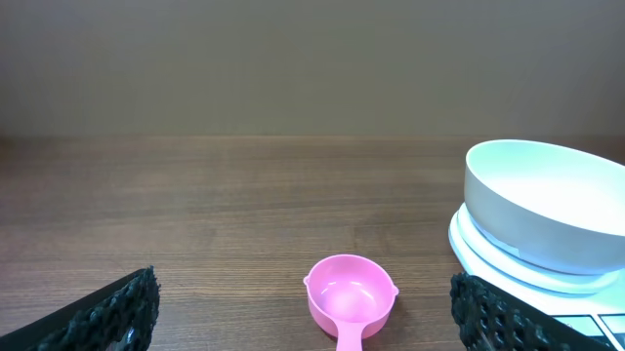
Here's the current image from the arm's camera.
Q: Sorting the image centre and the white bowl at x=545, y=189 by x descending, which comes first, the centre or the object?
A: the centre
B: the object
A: B
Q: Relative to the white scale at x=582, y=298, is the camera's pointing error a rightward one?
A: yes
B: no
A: B
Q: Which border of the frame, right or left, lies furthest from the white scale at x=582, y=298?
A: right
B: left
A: B
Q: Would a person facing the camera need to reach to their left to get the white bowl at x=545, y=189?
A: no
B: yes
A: B
